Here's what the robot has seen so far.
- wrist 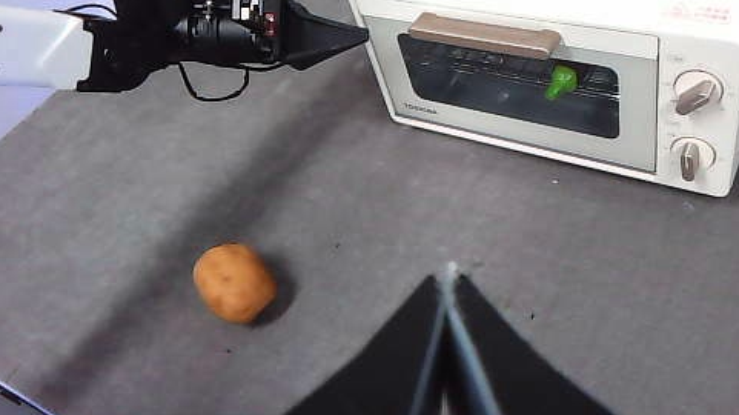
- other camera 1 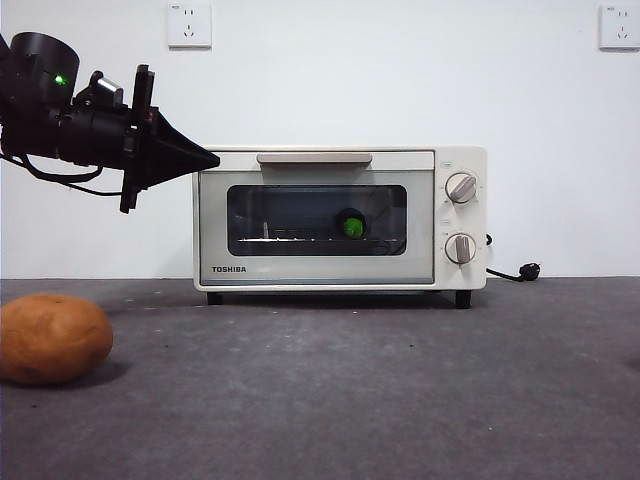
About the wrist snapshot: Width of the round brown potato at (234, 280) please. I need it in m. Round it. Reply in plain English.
Looks like 0.08 m.

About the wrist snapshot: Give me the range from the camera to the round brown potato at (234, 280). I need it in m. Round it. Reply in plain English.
That's 0.63 m.

